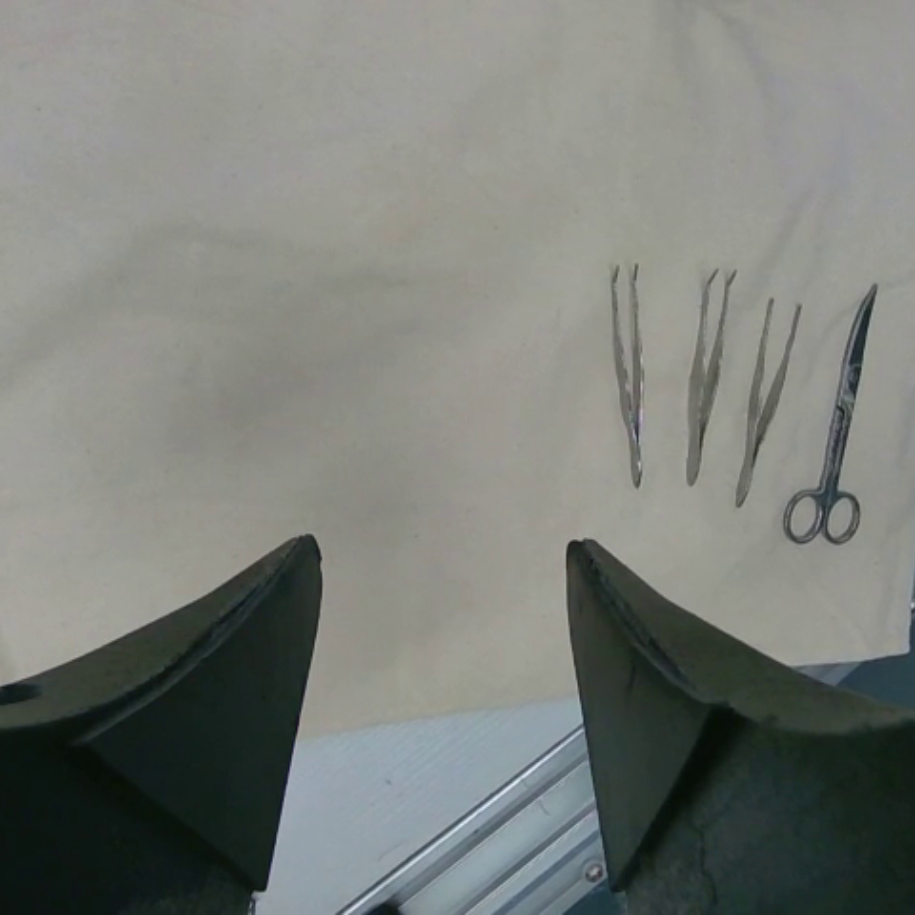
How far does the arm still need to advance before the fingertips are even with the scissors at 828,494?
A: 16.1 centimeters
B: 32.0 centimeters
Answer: A
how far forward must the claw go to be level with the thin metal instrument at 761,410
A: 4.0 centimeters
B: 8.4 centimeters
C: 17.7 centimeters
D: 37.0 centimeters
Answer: C
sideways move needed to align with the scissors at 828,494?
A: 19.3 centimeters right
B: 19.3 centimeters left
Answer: A
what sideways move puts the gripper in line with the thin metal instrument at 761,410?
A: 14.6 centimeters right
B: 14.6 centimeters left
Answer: A
